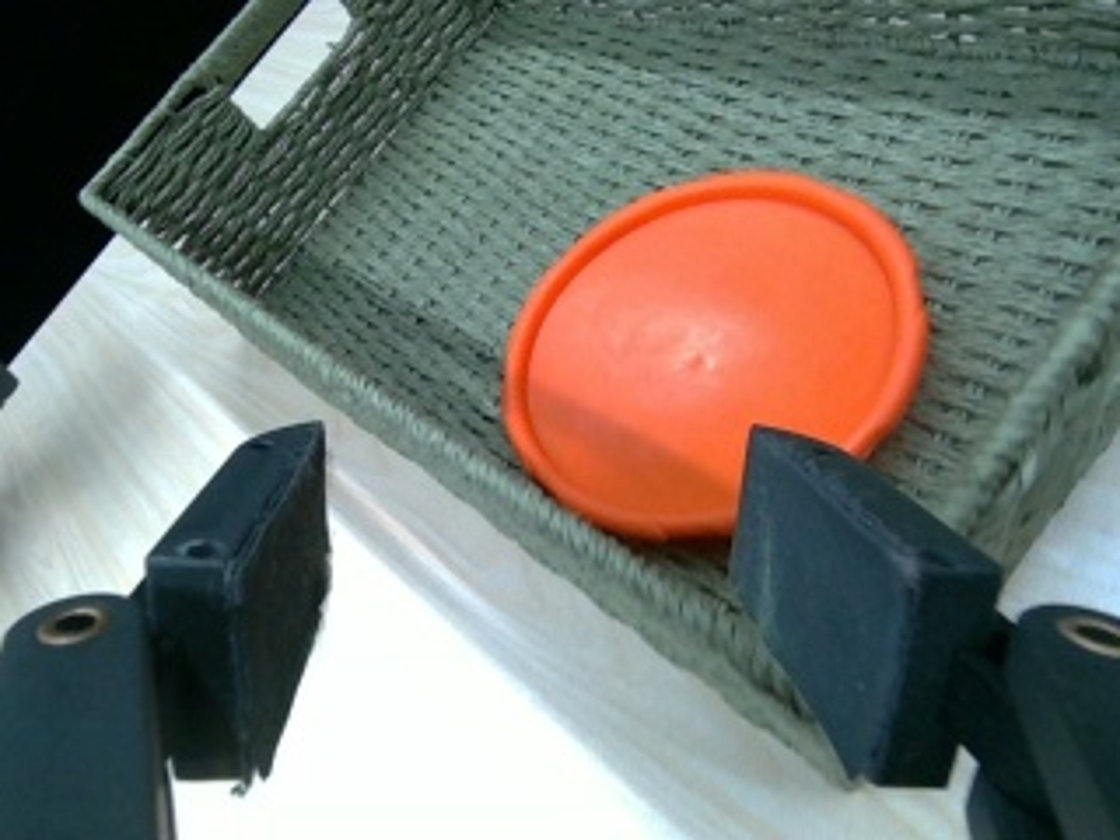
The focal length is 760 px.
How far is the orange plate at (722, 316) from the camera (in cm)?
25.4
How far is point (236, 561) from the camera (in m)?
0.069
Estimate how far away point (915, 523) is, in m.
0.073
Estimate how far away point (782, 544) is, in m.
0.089
